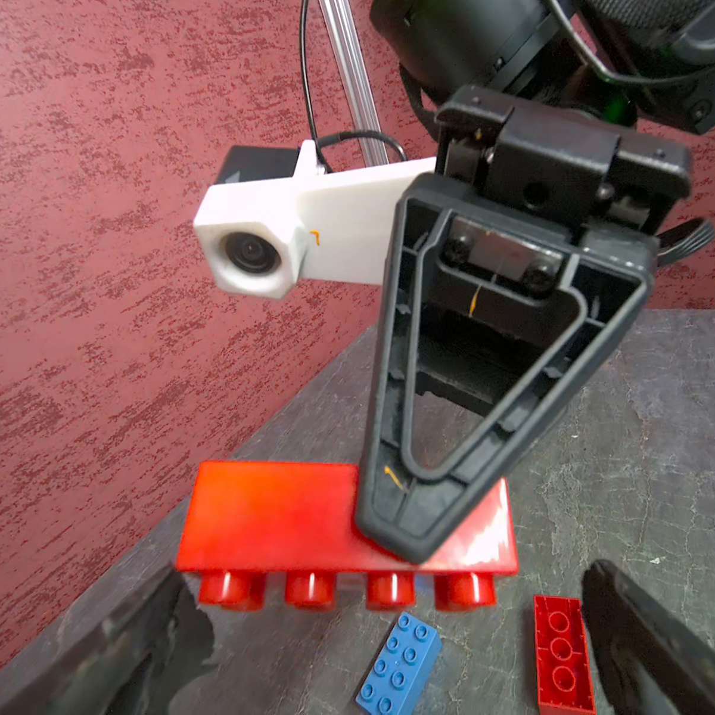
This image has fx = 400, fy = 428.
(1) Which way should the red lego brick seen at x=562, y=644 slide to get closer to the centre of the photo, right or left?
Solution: Left
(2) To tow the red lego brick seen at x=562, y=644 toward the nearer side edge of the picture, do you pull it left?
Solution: No
